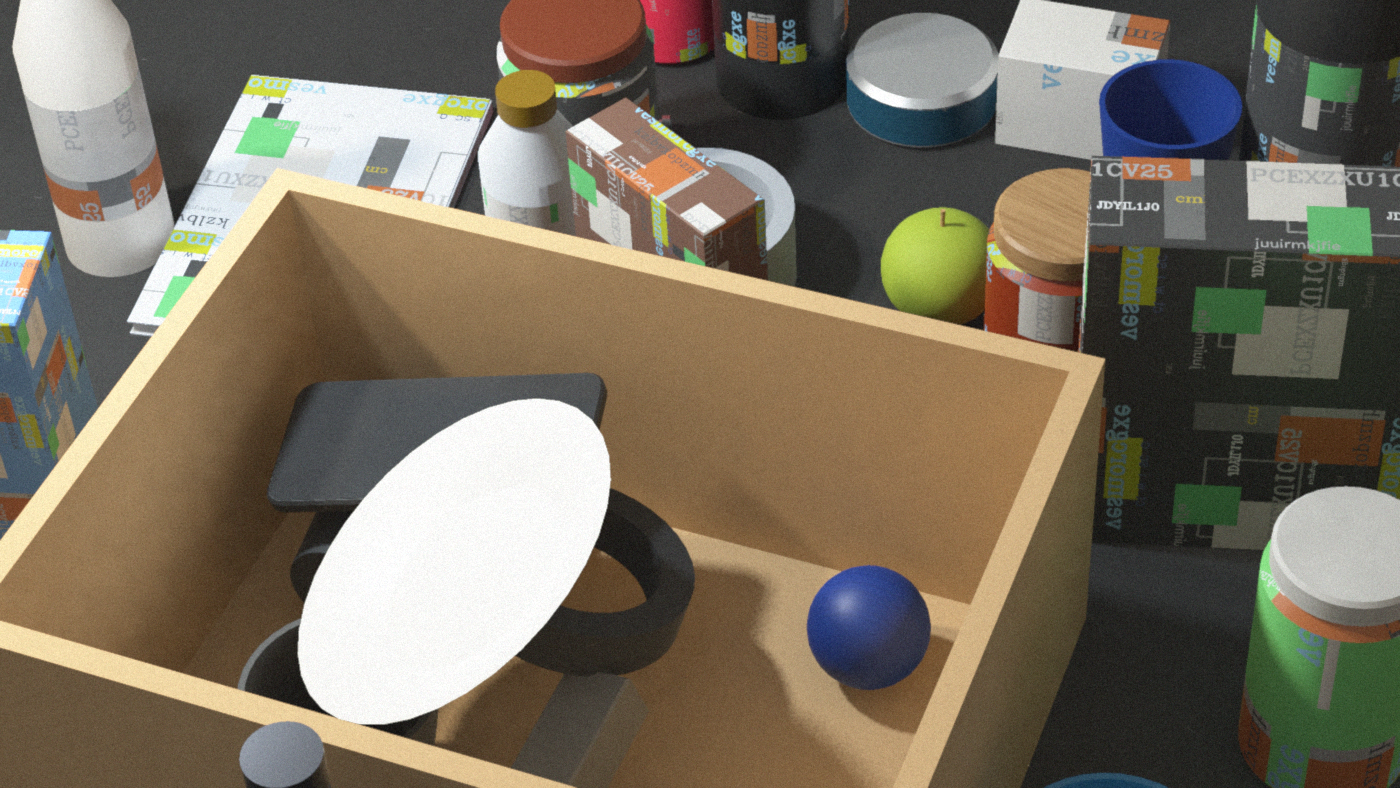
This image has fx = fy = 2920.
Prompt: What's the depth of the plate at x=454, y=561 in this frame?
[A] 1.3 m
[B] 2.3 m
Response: A

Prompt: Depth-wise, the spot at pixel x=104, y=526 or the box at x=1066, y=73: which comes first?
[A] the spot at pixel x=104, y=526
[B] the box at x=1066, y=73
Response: A

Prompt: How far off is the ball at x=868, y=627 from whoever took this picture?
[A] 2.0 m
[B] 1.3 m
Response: B

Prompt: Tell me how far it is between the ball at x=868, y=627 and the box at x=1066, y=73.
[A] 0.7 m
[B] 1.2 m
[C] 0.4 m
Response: C

